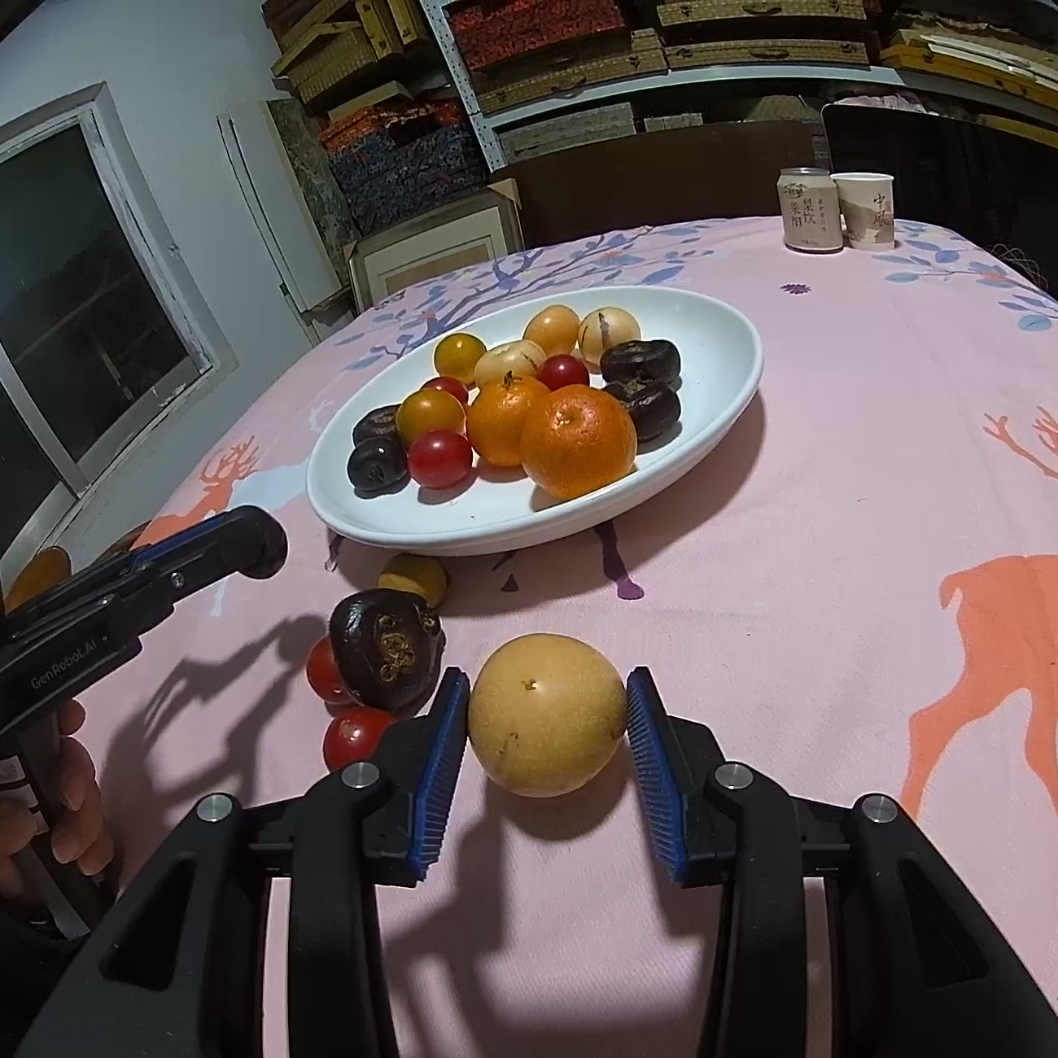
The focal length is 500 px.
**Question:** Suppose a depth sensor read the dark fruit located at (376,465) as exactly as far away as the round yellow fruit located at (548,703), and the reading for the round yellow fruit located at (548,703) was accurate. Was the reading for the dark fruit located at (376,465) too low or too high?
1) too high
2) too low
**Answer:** 2) too low

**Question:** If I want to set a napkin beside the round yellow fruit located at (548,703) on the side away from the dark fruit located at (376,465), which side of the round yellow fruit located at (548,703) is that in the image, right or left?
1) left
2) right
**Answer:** 2) right

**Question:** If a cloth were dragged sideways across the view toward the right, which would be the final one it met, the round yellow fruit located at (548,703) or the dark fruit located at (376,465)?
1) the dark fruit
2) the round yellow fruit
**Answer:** 2) the round yellow fruit

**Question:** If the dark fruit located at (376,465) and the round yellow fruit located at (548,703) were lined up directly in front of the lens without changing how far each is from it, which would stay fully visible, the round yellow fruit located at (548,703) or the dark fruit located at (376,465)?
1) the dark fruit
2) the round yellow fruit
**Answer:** 2) the round yellow fruit

